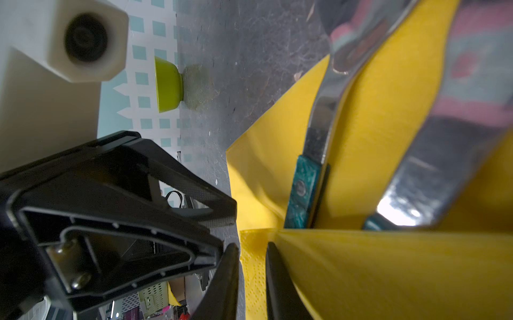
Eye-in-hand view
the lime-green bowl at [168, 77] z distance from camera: 37.5 cm
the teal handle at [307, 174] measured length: 3.0 cm
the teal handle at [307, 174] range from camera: 7.1 cm
